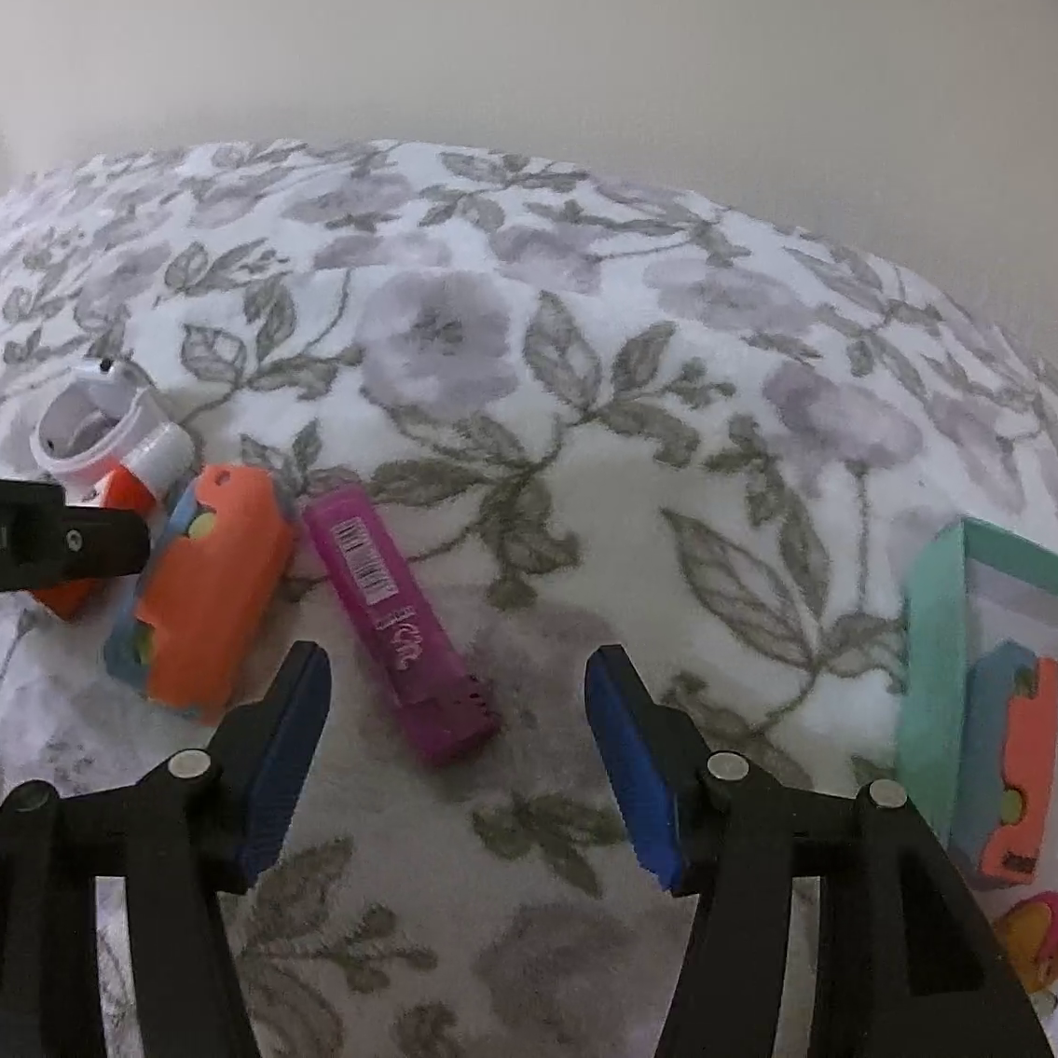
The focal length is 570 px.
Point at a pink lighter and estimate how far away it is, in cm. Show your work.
Location: (439, 702)
Edges: (362, 641), (430, 605)
Size in pixels = sqrt((430 - 362)^2 + (641 - 605)^2) = 77 px
Actual size ≈ 1.9 cm
Depth = focal length * actual size / size in pixels = 570 * 1.9 / 77 = 14.1 cm
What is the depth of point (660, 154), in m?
0.29
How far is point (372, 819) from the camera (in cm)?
12.1
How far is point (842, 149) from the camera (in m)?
0.22
